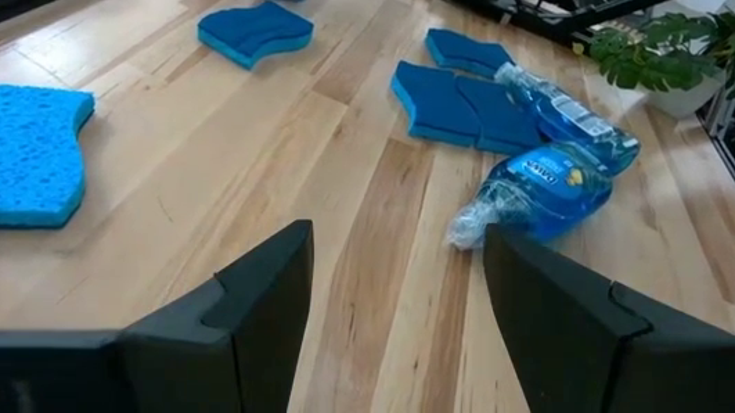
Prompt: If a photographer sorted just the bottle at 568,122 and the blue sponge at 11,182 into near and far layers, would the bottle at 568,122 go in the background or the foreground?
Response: the background

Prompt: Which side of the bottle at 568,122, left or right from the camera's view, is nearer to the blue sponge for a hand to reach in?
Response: left

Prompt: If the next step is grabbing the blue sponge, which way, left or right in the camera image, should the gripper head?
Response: left

